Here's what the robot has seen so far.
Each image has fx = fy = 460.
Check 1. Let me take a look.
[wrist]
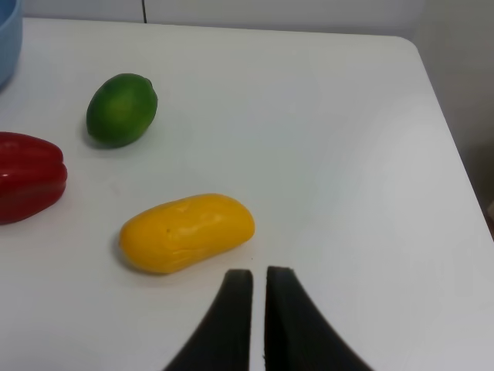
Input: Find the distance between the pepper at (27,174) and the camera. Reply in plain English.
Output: Somewhere near 389mm.
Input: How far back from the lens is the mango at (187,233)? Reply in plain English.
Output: About 370mm.
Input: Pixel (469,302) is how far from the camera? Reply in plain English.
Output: The camera is 379mm from pixel (469,302).
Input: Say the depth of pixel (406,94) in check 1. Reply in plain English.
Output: Roughly 548mm.
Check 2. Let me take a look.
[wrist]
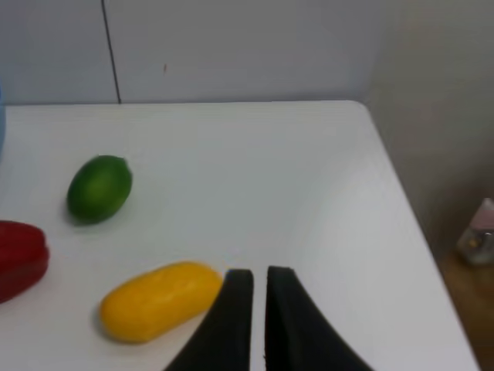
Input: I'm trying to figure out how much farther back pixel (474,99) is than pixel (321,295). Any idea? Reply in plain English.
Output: The gap is 314mm.
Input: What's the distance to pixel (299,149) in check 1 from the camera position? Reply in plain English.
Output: Looks like 491mm.
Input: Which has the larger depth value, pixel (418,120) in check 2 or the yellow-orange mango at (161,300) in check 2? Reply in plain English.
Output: I think pixel (418,120) in check 2.
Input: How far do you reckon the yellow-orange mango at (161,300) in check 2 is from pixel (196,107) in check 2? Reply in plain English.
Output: roughly 365mm
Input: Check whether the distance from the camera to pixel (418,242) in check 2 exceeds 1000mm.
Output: No.
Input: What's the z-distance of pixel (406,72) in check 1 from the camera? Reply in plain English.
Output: About 577mm from the camera.
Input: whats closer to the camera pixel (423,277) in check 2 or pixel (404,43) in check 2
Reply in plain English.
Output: Pixel (423,277) in check 2 is closer.
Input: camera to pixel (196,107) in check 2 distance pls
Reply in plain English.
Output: Somewhere near 701mm.
